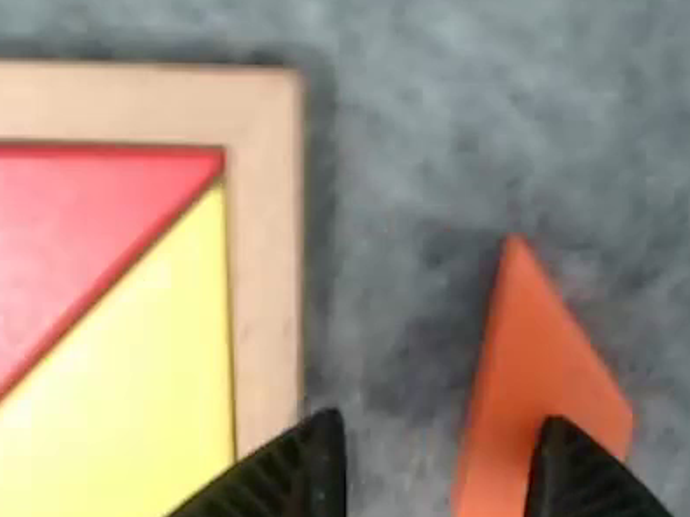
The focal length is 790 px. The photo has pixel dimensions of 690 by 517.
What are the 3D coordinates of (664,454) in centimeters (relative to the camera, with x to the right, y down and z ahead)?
(5.1, 3.2, 12.4)

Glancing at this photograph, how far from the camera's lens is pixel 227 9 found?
0.366 ft

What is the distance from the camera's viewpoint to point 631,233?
115 mm

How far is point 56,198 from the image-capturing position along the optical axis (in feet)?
0.368

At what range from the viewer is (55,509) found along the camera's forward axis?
4.94 inches

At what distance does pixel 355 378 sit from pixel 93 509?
0.150 ft

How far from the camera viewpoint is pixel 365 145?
11.4cm

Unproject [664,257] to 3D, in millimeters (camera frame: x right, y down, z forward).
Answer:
(47, 0, 116)

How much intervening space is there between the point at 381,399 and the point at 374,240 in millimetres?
26

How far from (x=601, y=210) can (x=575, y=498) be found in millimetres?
42

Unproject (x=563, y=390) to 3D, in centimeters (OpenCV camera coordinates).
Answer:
(3.2, 2.0, 11.5)

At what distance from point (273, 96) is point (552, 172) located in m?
0.041

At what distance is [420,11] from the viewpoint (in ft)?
0.361

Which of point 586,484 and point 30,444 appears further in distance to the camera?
point 30,444

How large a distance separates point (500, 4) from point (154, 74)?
0.047 meters

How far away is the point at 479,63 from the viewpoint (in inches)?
4.37

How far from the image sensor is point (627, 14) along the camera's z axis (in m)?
0.109

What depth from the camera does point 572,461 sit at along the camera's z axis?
0.343ft
